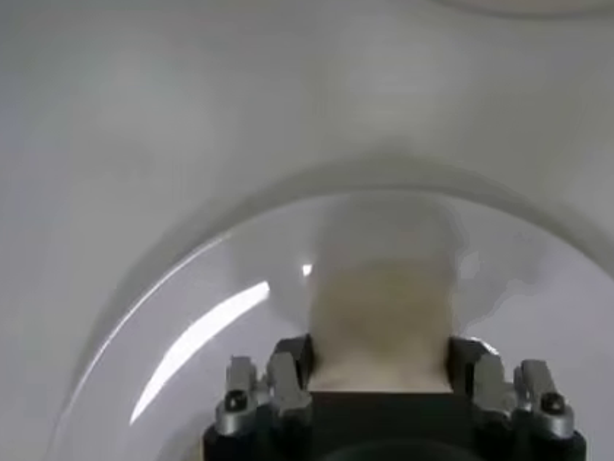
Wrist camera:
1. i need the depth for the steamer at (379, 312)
23 cm.
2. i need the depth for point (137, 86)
26 cm.
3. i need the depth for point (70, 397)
25 cm.
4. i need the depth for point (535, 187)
23 cm.
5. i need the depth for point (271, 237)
24 cm.
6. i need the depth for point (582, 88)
24 cm.
